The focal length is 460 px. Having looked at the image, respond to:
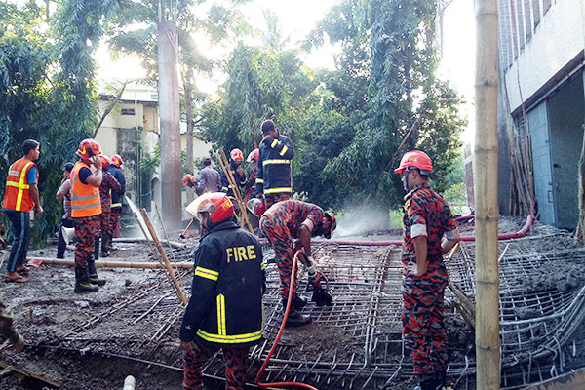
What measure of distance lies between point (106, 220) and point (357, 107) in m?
9.71

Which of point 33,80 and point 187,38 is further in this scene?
point 187,38

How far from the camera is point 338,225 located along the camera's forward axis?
48.8 feet

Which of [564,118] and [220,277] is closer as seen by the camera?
[220,277]

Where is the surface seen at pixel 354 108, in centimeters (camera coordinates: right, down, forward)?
(211, -294, 1559)

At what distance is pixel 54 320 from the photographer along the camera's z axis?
5.16 meters

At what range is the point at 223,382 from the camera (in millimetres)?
4086

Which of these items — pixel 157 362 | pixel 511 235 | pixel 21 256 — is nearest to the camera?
pixel 157 362

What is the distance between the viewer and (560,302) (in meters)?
4.38

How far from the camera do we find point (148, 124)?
857 inches

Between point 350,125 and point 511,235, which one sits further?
point 350,125

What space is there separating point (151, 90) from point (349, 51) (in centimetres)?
1529

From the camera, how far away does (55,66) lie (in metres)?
12.4

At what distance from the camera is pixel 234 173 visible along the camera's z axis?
10273mm

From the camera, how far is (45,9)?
18.2 m

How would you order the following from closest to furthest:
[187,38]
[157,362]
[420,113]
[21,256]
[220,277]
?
1. [220,277]
2. [157,362]
3. [21,256]
4. [420,113]
5. [187,38]

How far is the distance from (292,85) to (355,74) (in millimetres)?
3973

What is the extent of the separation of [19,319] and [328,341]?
346cm

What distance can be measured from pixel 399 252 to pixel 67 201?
5721mm

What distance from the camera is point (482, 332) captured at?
223 centimetres

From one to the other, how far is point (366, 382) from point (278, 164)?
13.1 ft

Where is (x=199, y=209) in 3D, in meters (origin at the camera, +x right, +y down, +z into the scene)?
(-0.66, 0.10, 3.26)

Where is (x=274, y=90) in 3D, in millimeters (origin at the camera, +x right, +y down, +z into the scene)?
(-527, -3065, 13383)
